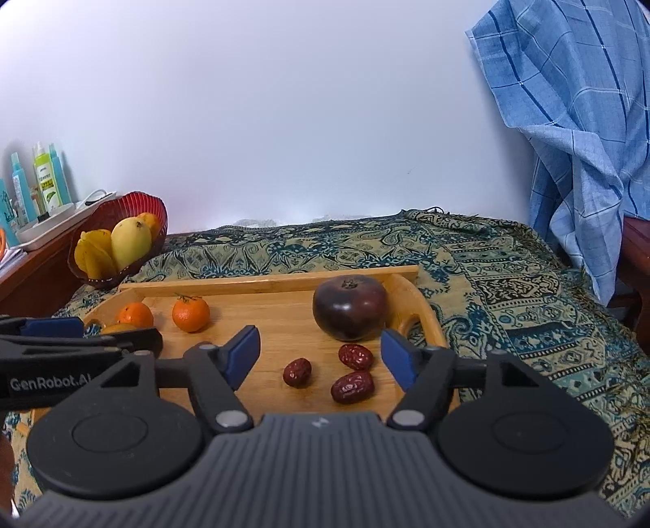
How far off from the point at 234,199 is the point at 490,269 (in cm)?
53.4

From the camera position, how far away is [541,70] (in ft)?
1.286

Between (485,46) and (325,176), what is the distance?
439mm

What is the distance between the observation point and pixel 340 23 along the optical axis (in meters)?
0.459

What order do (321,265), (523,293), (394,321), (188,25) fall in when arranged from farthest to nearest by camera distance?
(188,25) → (321,265) → (523,293) → (394,321)

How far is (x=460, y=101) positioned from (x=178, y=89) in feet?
1.973

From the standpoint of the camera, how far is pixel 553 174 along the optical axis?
47.7 centimetres

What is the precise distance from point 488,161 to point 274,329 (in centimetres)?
56.9

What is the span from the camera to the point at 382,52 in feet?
1.584

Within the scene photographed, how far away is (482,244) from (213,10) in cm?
69.2

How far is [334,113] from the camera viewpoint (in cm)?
55.2

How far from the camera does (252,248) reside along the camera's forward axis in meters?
0.432

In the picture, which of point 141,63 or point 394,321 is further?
point 141,63

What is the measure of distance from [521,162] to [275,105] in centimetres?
55.6

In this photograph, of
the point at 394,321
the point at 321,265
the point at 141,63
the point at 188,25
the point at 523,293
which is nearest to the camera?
the point at 394,321

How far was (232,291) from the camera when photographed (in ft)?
1.121

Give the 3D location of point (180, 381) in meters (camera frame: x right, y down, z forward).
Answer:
(-0.043, 0.037, 0.079)

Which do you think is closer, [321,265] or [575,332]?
[575,332]

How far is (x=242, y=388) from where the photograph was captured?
22.3 cm

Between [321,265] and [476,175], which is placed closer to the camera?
[321,265]

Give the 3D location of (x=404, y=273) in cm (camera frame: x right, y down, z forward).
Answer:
(8.7, 1.5, 31.5)

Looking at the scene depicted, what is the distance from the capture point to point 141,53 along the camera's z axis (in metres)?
0.487

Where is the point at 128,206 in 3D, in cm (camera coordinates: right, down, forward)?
(-41.1, -11.3, 54.5)
